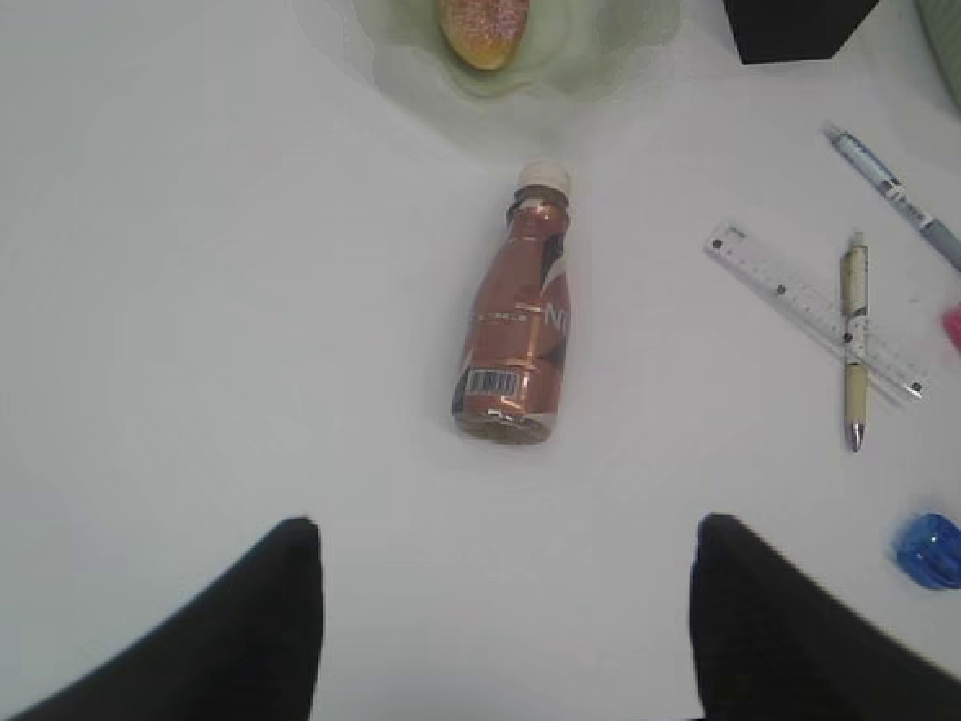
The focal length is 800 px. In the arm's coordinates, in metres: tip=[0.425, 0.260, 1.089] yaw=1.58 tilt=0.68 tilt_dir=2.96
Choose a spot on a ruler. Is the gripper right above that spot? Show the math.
Ruler: at (772, 276)
Going straight down, the gripper lands at: (404, 599)
Offset right in the picture ≈ 0.227 m
Offset up in the picture ≈ 0.203 m
Picture right, in the arm's axes = (cos(yaw), sin(yaw)) = (cos(1.58), sin(1.58)) = (-0.009, 1.000)
Picture up, in the arm's axes = (-sin(yaw), cos(yaw)) = (-1.000, -0.009)
Move = offset right × picture right + offset up × picture up = 0.227 × (-0.009, 1.000) + 0.203 × (-1.000, -0.009) = (-0.205, 0.225) m
New position = tip + move = (0.425, 0.260) + (-0.205, 0.225) = (0.220, 0.485) m
Length of the move = √((-0.205)² + 0.225²) = 0.304 m
Lined up (within 0.02 m)? 0.304 ≥ 0.02, so no
